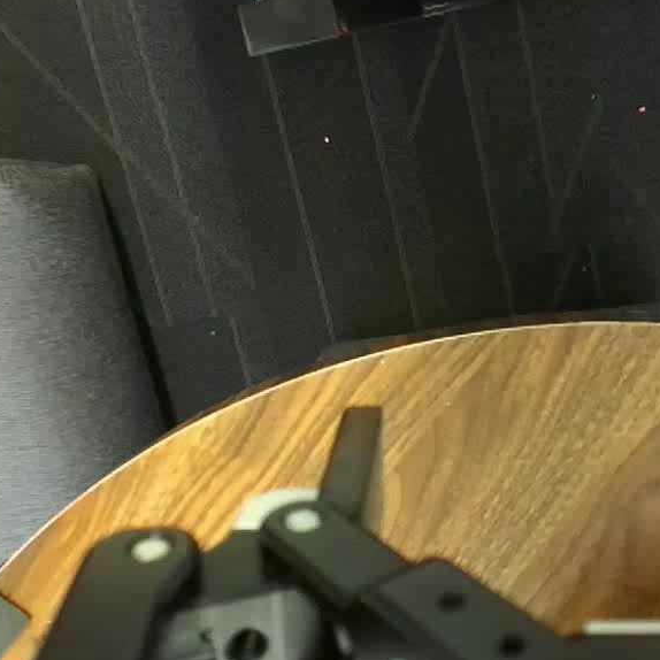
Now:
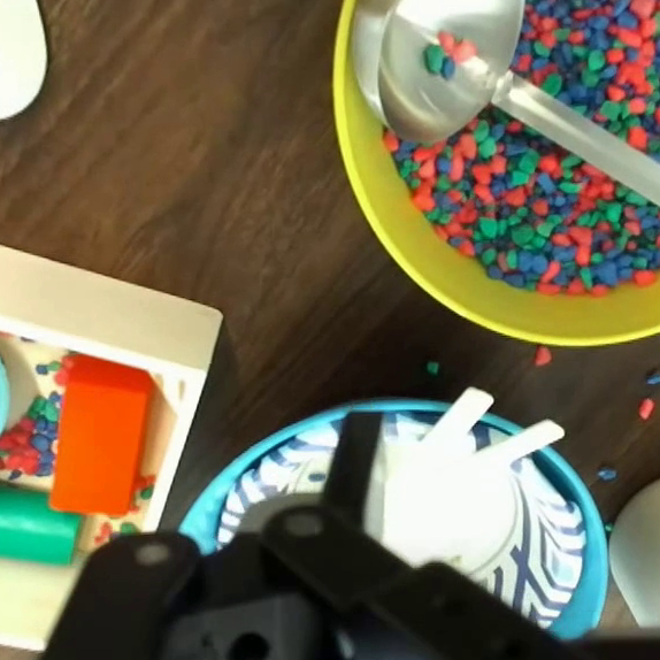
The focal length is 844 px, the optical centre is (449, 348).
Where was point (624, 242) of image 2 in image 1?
out of view
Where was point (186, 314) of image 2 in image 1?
out of view
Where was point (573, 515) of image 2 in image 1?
out of view
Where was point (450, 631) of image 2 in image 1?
on the gripper
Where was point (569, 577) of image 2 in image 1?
out of view
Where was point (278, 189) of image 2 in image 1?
out of view
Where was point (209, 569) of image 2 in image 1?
on the gripper
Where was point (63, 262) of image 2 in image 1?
out of view
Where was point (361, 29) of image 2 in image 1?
out of view
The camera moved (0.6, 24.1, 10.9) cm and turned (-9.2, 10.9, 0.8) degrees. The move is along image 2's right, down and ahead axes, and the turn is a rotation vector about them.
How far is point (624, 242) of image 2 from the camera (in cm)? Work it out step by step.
In image 1: out of view, so can't triangulate
Estimated depth ≈ 31.3 cm
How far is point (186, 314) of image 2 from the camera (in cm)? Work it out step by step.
In image 1: out of view, so can't triangulate
Estimated depth ≈ 32.4 cm
